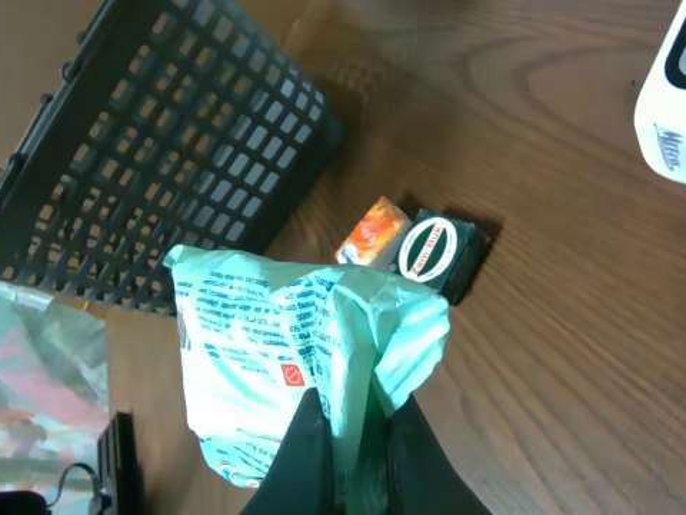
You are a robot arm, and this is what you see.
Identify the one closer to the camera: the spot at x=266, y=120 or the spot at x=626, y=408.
spot at x=626, y=408
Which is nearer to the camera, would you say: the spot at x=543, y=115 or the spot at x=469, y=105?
spot at x=543, y=115
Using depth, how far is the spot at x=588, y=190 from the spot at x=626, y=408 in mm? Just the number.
145
